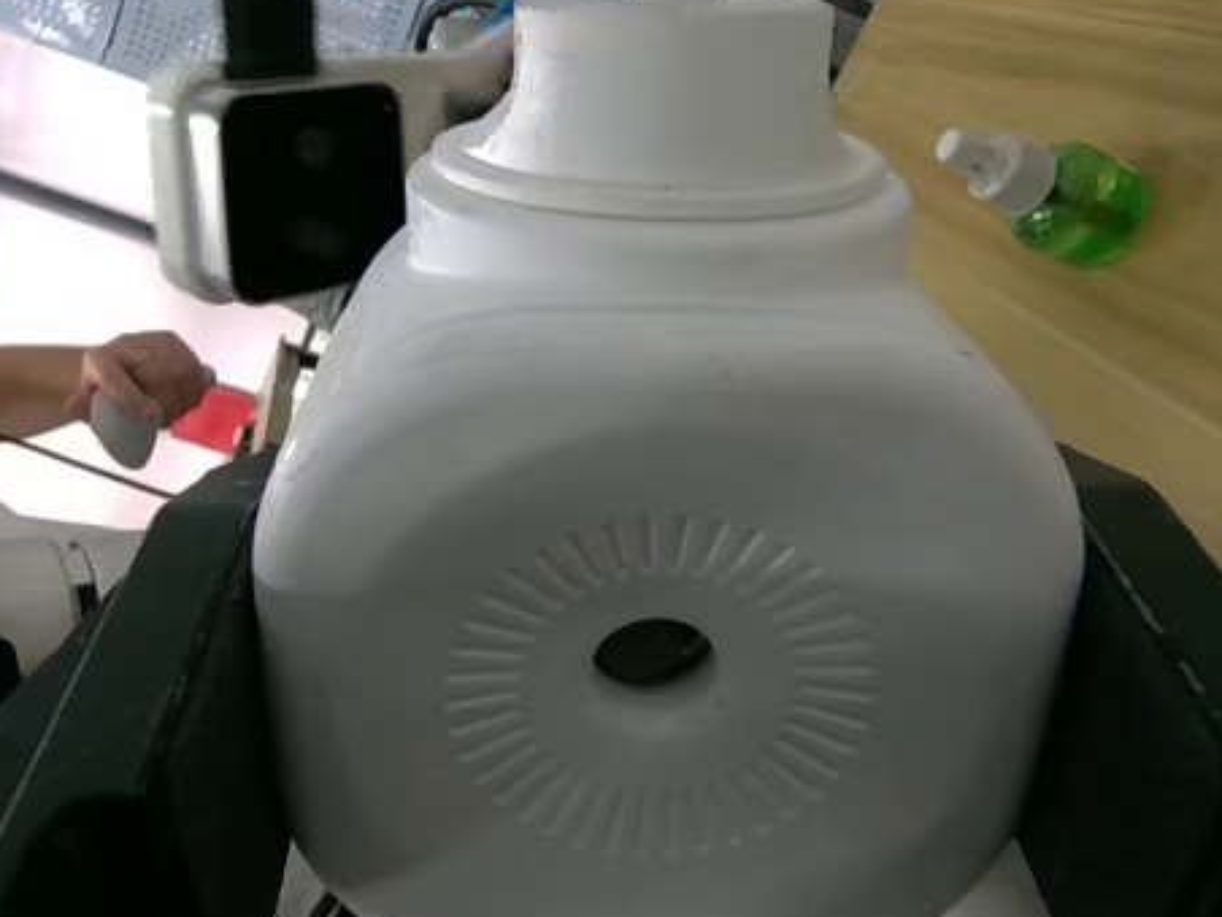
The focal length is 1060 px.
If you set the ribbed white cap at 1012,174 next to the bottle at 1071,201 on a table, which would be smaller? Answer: the ribbed white cap
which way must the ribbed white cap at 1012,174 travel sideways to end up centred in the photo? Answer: left
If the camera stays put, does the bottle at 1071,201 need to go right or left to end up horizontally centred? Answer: left
